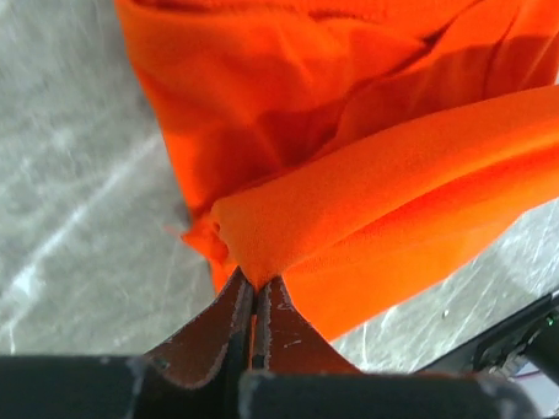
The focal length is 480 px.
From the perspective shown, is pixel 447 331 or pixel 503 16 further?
pixel 447 331

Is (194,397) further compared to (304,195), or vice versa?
(304,195)

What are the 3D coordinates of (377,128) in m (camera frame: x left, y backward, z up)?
(-0.047, -0.229, 0.038)

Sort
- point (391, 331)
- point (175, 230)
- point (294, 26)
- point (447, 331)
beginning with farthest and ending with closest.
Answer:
point (447, 331), point (391, 331), point (175, 230), point (294, 26)

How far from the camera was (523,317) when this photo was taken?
527 millimetres

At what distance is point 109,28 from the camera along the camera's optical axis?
0.162 metres

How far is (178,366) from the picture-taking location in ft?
0.241

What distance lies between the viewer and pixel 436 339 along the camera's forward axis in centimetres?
44.4

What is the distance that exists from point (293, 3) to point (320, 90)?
38 mm

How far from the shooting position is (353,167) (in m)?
0.167

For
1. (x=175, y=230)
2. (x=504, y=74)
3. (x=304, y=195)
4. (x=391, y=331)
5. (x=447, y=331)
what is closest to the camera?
(x=304, y=195)

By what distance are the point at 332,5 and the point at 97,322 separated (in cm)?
17.6

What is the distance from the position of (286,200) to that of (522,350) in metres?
0.507

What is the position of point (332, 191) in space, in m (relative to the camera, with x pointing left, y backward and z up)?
(-0.018, -0.160, 0.006)

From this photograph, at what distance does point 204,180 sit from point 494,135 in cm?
11.5

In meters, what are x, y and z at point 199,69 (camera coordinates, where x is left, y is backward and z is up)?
(0.029, -0.177, 0.051)

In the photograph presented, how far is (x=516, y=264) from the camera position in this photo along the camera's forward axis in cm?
44.7

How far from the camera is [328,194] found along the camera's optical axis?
0.524 feet

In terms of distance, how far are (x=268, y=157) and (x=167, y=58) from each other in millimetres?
61

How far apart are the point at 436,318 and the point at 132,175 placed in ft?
1.042

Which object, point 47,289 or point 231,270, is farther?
point 231,270

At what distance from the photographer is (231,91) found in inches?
7.37

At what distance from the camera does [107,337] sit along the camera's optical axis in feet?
0.770
